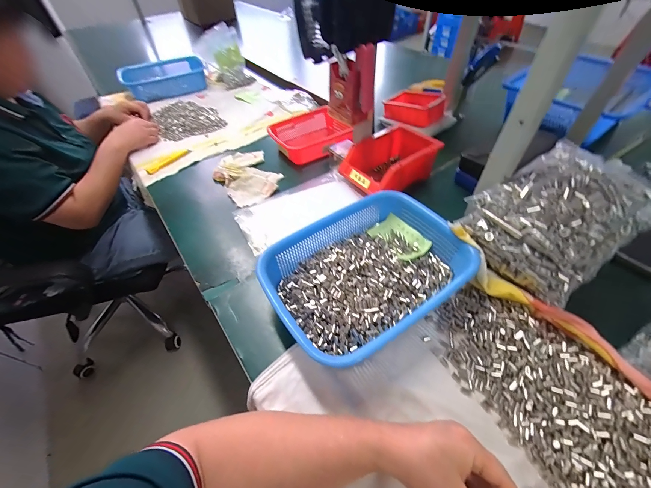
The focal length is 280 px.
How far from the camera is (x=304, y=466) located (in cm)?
26.1

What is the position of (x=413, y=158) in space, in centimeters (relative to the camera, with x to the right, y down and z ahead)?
(17.1, -16.6, 53.6)

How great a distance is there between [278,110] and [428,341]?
32.53 inches

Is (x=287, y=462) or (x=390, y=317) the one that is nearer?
(x=287, y=462)

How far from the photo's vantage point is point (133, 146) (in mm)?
763

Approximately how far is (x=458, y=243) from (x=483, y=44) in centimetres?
59.8

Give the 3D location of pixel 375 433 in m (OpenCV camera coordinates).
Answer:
(0.049, 0.182, 0.266)

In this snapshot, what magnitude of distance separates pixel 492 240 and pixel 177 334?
48.94 inches

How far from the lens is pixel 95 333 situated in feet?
3.710

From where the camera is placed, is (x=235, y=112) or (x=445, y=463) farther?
(x=235, y=112)

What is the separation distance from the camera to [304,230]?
43.4 centimetres

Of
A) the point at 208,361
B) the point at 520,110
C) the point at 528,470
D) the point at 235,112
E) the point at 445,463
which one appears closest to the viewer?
the point at 445,463

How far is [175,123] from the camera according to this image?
0.814 meters

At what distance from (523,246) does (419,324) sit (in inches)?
6.73

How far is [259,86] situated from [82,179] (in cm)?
66.1

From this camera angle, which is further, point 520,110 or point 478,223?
point 478,223

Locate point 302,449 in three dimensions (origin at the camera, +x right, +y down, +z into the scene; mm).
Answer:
(-22, 198, 265)

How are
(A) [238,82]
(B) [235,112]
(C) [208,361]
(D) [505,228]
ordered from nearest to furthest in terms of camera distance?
1. (D) [505,228]
2. (B) [235,112]
3. (A) [238,82]
4. (C) [208,361]

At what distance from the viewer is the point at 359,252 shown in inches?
17.61

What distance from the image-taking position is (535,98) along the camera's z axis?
0.326 m

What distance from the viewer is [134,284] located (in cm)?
89.8

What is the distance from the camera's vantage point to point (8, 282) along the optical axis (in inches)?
31.27

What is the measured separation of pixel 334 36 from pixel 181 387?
1276mm
